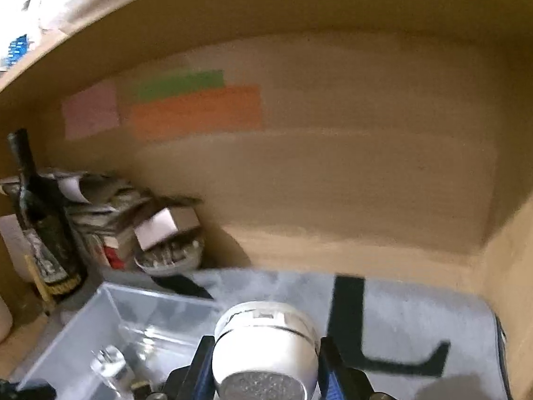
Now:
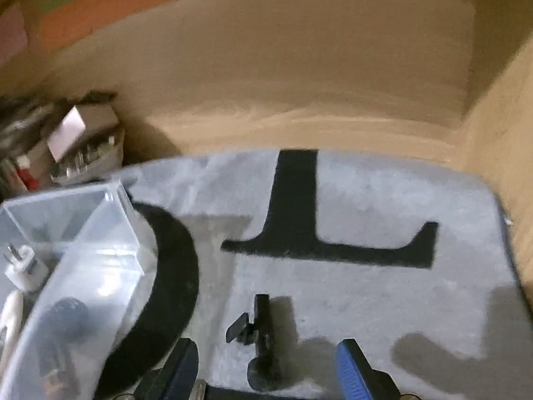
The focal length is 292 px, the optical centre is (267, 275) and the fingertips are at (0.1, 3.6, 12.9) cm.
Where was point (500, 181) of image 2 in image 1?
[502, 306]
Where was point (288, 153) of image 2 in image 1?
[342, 280]
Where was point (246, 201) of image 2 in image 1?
[311, 319]
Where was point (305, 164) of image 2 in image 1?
[355, 291]
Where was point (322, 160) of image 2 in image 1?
[368, 288]
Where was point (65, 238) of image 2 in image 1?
[152, 324]
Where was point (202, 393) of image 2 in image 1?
out of view
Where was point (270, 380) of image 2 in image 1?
out of view
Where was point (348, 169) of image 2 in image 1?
[387, 297]
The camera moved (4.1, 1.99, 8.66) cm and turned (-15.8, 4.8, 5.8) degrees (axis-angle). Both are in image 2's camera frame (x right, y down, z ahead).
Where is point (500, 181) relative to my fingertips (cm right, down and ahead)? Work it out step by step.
In image 1: (502, 306)
Lens distortion: too large to triangulate
Depth by eye: about 19.3 cm
Right of the camera: about 21.5 cm
Down from the camera: about -8.6 cm
Offset = (right, down, depth) - fingertips = (21.5, -8.6, 19.3) - (0.1, 3.6, 12.9) = (21.4, -12.2, 6.4) cm
Between the fingers? no
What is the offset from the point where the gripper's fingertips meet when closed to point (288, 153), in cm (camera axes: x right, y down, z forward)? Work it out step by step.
In image 1: (342, 280)
Lens distortion: too large to triangulate
Depth by eye: about 28.8 cm
Right of the camera: about 2.3 cm
Down from the camera: about -12.8 cm
Offset = (right, down, depth) - fingertips = (2.3, -12.8, 28.8) - (0.1, 3.6, 12.9) = (2.2, -16.4, 15.9) cm
Between the fingers? no
